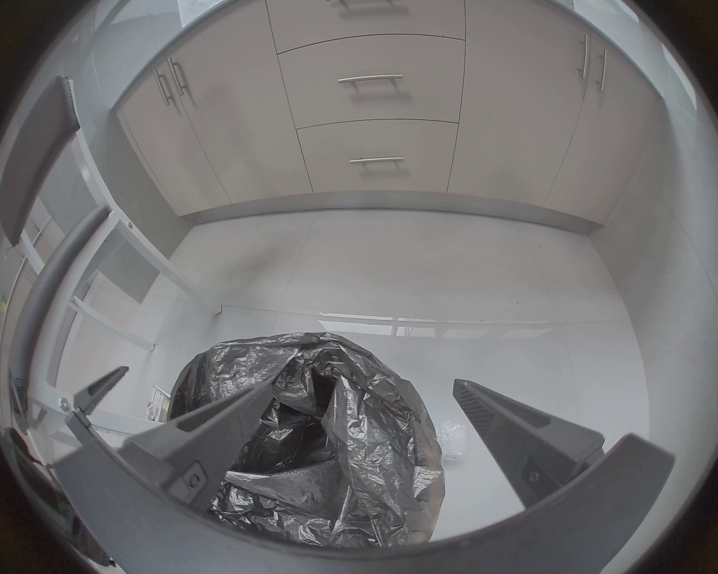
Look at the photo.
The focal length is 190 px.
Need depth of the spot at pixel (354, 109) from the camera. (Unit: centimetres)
I'd estimate 39.3 centimetres.
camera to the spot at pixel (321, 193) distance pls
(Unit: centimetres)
About 66.7 centimetres from the camera.
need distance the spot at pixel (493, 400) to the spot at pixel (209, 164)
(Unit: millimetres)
I get 920 millimetres.
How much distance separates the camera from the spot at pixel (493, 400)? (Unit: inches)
2.6 inches from the camera.
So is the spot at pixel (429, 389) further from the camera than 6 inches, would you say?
yes
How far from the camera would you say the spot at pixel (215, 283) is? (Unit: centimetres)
Its depth is about 59.4 centimetres.
